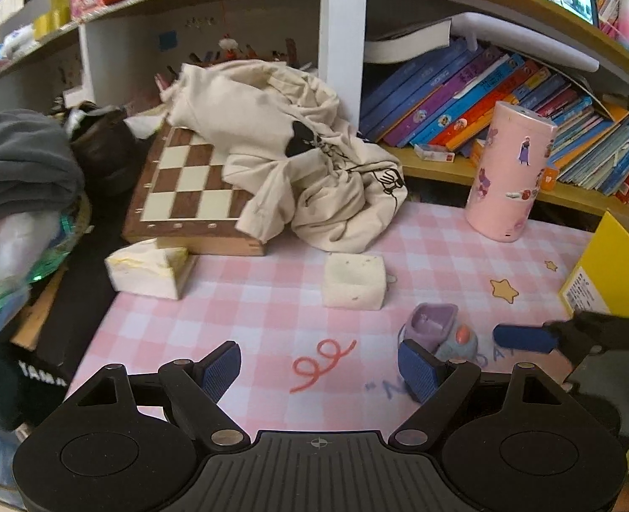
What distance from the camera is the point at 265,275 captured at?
0.30m

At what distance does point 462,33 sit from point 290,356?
432mm

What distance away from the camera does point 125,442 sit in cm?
5.0

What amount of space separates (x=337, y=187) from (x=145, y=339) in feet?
0.75

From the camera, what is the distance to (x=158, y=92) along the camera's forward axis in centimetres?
52.5

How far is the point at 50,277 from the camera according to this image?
249 millimetres

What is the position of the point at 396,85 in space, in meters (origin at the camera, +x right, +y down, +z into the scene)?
(0.116, -0.248, 0.398)

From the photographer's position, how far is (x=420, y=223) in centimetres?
37.3

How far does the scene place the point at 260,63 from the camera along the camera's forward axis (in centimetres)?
30.7

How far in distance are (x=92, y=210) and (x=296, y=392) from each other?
305 mm

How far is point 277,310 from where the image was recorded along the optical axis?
10.50 inches

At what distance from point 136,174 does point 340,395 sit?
0.32m

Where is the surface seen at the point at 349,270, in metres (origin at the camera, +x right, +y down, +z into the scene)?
(0.029, 0.012, 0.266)

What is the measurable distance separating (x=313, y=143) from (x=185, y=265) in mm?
174

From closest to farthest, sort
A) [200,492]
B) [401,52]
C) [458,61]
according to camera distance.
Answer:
[200,492], [401,52], [458,61]

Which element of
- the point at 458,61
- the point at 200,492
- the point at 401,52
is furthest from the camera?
the point at 458,61

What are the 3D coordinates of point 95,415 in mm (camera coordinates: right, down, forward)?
(-55, 39, 56)

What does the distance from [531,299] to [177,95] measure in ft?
1.38

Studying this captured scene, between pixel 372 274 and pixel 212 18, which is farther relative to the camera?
pixel 212 18

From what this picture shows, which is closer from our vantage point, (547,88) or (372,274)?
(372,274)

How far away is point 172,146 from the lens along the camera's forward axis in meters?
0.32

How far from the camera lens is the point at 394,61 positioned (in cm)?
33.5

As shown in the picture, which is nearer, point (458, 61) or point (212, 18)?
point (458, 61)
